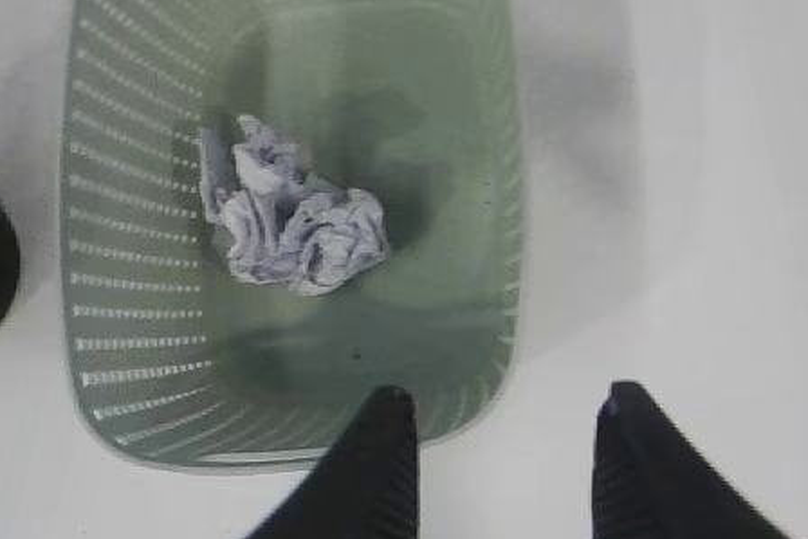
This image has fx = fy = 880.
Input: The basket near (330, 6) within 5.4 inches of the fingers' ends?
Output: Nope.
